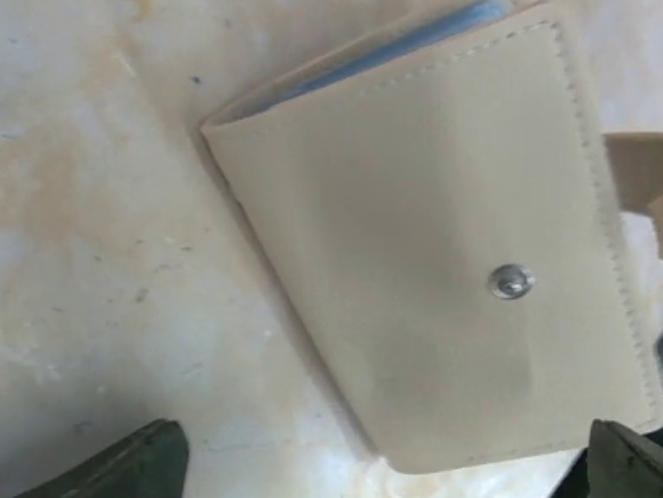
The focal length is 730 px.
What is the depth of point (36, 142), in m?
0.129
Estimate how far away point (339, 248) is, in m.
0.163
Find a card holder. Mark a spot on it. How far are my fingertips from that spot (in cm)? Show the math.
Where the fingertips would meet: pixel (382, 438), depth: about 14.9 cm
Card holder: pixel (421, 175), depth: about 15.0 cm
Forward = object depth - fingertip depth = 15.0 - 14.9 = 0.1 cm
Right of the fingertips: about 0.8 cm
Down from the fingertips: about -5.4 cm
Distance = sqrt(forward^2 + right^2 + down^2) = sqrt(0.1^2 + 0.8^2 + (-5.4)^2) = 5.5 cm
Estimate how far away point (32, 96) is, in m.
0.129
